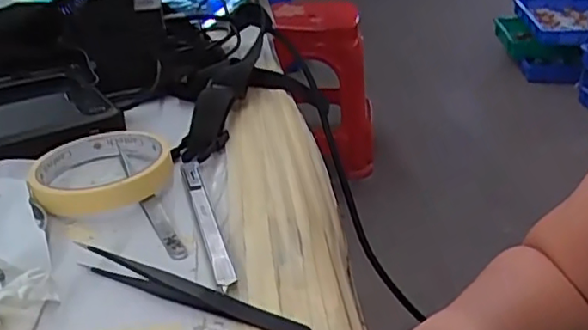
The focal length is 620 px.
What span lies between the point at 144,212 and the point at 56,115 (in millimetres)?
127

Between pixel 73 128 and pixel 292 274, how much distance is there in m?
0.209

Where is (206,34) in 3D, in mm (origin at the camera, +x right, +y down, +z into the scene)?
(-86, -129, 609)

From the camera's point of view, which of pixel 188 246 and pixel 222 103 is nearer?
pixel 188 246

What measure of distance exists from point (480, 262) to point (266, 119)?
2.287 metres

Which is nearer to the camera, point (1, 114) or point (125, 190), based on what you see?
point (125, 190)

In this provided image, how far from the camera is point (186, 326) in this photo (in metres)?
0.288

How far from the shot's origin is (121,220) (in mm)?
365

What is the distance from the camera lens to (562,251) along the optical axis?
1.129 ft

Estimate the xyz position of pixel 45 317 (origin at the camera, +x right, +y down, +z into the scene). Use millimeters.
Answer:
(-118, 72, 292)

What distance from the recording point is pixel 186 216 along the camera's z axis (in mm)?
359

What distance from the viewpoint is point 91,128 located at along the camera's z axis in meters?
0.436

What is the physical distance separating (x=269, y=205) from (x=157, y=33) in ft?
0.980

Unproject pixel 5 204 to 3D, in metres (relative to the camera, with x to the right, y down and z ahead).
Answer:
(-0.172, 0.024, 0.366)

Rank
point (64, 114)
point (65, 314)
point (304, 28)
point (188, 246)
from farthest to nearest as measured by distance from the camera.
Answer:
point (304, 28) > point (64, 114) > point (188, 246) > point (65, 314)

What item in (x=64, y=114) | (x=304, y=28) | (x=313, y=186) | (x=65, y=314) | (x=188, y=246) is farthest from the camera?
(x=304, y=28)

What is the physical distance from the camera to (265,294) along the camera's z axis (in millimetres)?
305

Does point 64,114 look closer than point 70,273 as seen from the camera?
No

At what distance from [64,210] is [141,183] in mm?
47

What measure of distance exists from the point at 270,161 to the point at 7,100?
0.723 feet

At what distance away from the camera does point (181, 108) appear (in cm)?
52.3

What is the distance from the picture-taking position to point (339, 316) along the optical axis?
29.2cm

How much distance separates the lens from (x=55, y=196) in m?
0.361
